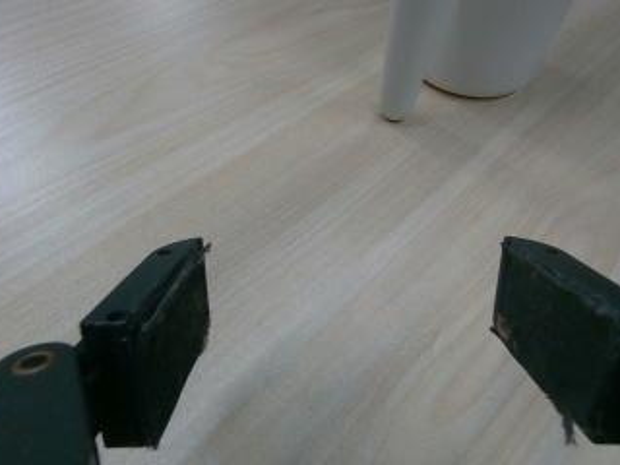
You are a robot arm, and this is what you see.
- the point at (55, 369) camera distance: 6 centimetres.
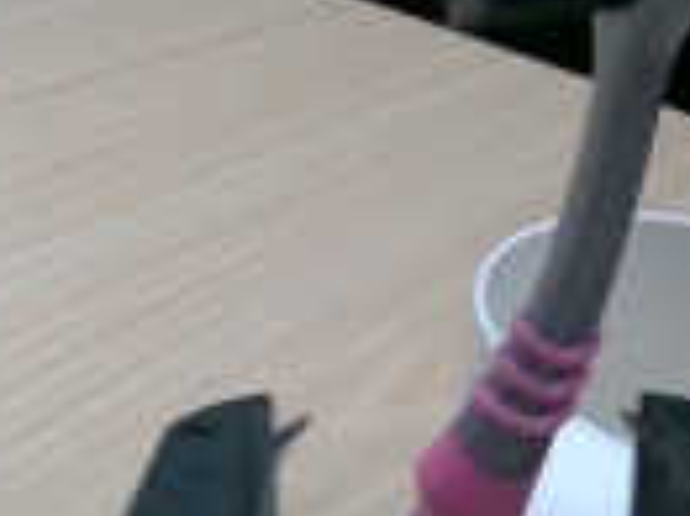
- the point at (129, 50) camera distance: 51 centimetres.
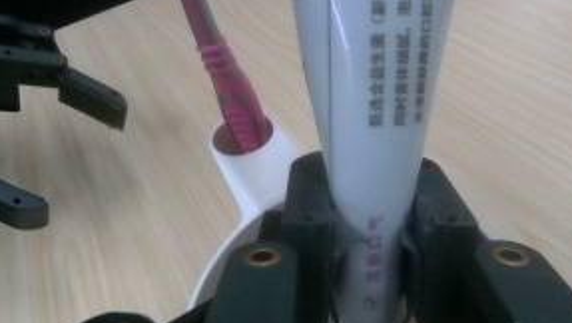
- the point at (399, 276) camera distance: 9 centimetres.
